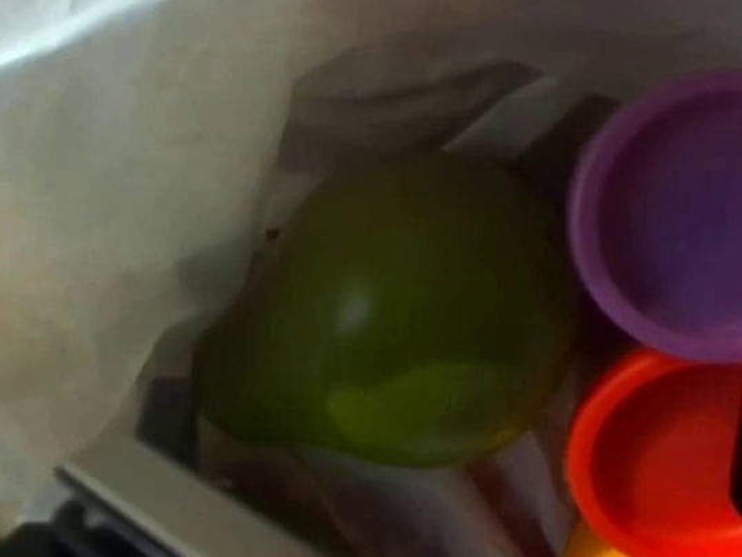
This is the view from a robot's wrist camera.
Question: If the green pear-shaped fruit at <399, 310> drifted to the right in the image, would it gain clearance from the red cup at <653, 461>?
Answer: no

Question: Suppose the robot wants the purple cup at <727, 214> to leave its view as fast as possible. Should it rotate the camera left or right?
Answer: left

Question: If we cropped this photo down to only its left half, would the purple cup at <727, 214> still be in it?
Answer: no

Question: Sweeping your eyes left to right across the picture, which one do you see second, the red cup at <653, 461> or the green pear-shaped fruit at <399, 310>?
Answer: the red cup

